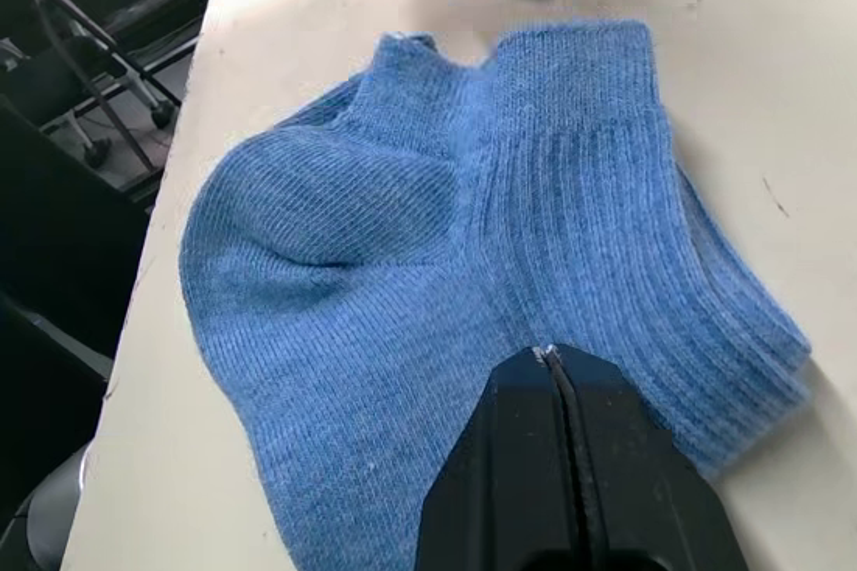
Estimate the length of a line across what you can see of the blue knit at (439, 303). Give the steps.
Physical size ~ 9.6 cm
Endpoints: (229, 396), (693, 193)
Size in pixels = sqrt((693 - 229)**2 + (396 - 193)**2) = 506 px
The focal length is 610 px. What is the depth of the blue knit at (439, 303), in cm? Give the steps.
Distance from the camera = focal length * physical size / size in pixels = 610 * 9.6 / 506 = 11.6 cm
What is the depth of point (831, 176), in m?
0.11
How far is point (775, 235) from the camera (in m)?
0.11
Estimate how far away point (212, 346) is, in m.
0.12
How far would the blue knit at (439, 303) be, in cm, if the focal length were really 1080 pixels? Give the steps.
Distance from the camera = focal length * physical size / size in pixels = 1080 * 9.6 / 506 = 20.5 cm
